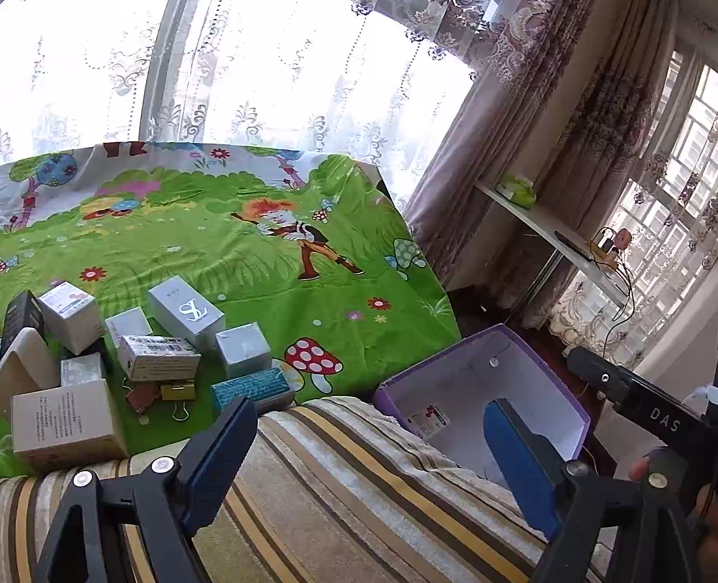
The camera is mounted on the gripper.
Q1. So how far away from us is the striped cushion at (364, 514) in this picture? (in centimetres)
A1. 14.0cm

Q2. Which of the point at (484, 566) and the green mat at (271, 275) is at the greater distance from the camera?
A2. The green mat at (271, 275)

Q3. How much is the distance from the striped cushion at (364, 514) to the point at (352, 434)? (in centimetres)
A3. 7.4cm

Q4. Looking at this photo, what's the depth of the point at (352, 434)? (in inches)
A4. 8.4in

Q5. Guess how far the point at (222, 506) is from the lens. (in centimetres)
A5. 13.0cm

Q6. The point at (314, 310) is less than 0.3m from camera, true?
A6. Nope

